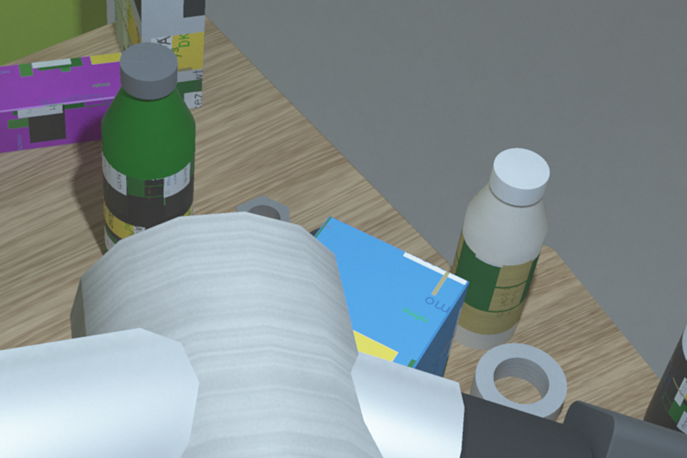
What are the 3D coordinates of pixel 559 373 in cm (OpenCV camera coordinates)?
(12.3, 8.2, 80.7)

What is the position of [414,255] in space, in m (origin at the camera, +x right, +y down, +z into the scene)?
(0.044, 0.016, 0.879)

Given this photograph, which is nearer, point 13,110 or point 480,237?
point 480,237

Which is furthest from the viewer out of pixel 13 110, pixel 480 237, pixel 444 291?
pixel 13 110

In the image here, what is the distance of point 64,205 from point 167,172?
13.1cm

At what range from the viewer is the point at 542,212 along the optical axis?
768mm

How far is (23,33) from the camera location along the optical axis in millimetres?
1132

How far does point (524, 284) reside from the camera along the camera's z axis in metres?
0.80

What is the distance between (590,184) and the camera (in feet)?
6.71

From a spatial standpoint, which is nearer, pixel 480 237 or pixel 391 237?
pixel 480 237

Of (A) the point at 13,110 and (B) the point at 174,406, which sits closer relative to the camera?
(B) the point at 174,406

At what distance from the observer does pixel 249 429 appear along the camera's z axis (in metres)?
0.42

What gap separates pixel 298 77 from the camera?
2131 mm

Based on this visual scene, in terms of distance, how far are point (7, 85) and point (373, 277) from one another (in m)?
0.38

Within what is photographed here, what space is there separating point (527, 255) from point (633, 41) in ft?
5.14

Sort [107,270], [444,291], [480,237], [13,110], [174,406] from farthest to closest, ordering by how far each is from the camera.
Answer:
1. [13,110]
2. [480,237]
3. [444,291]
4. [107,270]
5. [174,406]

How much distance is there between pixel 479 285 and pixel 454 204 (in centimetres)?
120.2

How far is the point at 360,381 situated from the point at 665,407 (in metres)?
0.31

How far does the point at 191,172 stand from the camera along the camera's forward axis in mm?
793

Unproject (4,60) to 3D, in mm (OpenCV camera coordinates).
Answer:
(-271, -135, 1138)

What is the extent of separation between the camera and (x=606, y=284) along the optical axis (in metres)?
1.92

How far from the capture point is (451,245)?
1.94 metres
